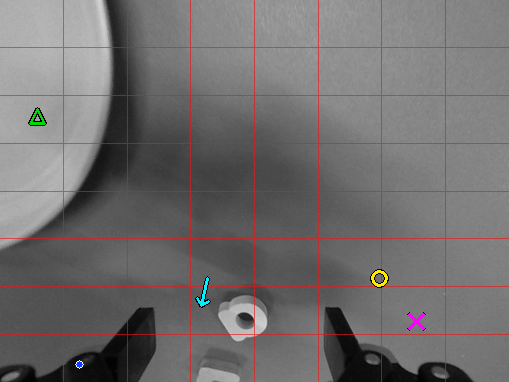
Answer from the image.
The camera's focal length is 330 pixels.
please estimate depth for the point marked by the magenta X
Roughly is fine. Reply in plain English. Judging by eye, the point marked by the magenta X is 19 cm from the camera.
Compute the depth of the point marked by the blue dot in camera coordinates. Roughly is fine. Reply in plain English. The distance from the camera to the point marked by the blue dot is 11 cm.
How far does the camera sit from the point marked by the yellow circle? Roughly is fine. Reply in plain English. Measured from the camera, the point marked by the yellow circle is 18 cm away.
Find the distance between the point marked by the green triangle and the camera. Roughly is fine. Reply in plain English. The point marked by the green triangle has a depth from the camera of 15 cm.
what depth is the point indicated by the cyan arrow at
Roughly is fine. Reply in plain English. Judging by eye, the point indicated by the cyan arrow is 19 cm from the camera.
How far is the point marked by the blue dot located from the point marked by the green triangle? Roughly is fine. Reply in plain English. Going straight from the point marked by the blue dot to the point marked by the green triangle covers 11 cm.
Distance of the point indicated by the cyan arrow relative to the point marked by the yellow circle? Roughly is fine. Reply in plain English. The estimated distance from the point indicated by the cyan arrow to the point marked by the yellow circle is 10 cm.
